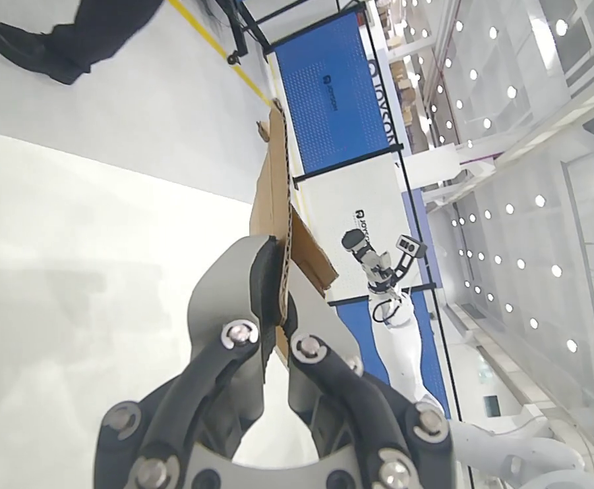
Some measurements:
> Distance of pixel 515,334 from the lens?
5.86 m.
> What's the spatial distance between pixel 469,77 and pixel 515,334?
4.52 m.
> What's the range from the camera to pixel 590,150?
3.79 m.
> How far does the camera sit from pixel 349,150?
3.46 m.
> Pixel 469,77 vs pixel 297,102: is the first one farther from the camera?
Yes.
